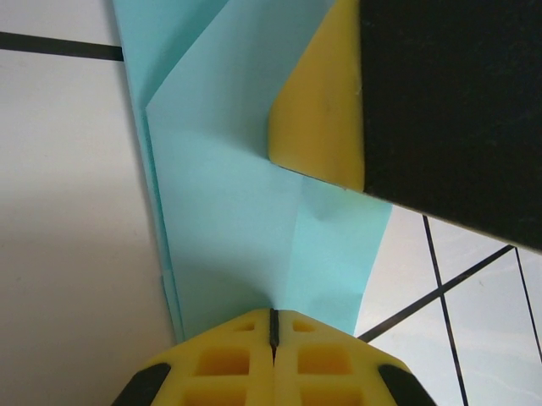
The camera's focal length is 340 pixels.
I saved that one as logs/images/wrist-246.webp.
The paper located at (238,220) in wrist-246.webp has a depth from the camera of nine centimetres.
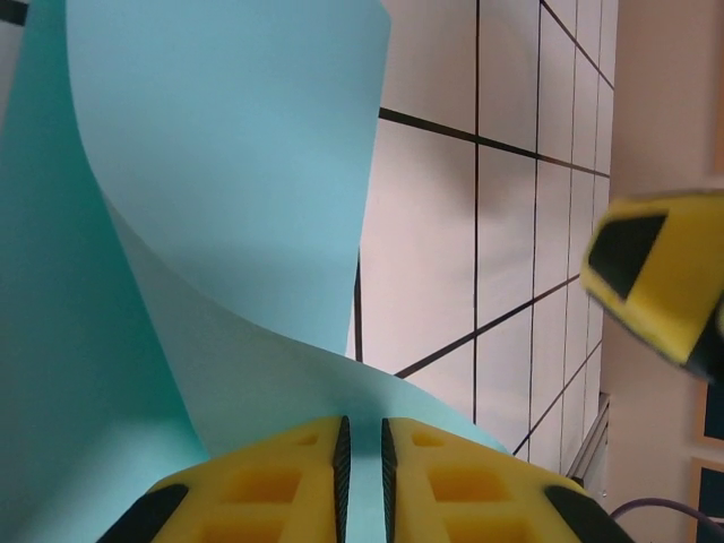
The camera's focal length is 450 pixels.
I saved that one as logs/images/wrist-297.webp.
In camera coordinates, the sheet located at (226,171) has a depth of eleven centimetres.
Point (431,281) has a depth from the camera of twenty centimetres.
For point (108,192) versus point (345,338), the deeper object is point (345,338).
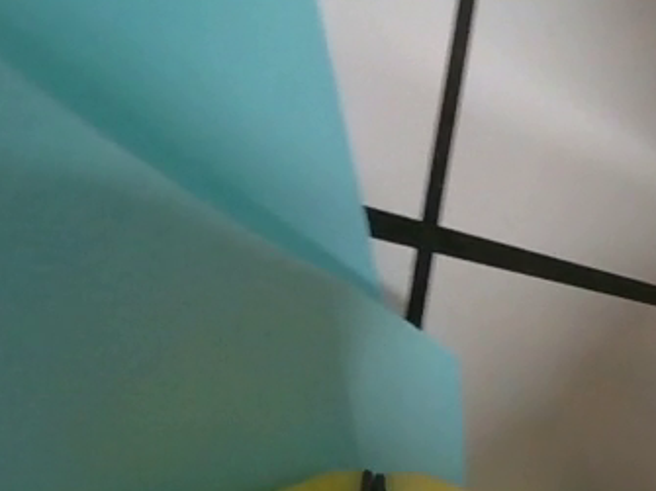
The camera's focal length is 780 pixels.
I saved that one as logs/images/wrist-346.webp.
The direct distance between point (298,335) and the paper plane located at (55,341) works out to three centimetres.
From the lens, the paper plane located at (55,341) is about eight centimetres away.
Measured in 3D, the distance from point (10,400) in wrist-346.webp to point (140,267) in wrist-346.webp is two centimetres.
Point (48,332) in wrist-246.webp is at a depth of seven centimetres.
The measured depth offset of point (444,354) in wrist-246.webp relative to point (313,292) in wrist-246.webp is five centimetres.
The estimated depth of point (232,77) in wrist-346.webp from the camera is nine centimetres.
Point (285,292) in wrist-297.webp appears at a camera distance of thirteen centimetres.
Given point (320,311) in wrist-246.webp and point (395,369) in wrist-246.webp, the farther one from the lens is point (320,311) in wrist-246.webp.
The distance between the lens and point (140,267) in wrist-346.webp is eight centimetres.
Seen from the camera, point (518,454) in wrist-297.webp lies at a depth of thirty-one centimetres.
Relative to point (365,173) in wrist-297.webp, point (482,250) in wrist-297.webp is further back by nine centimetres.
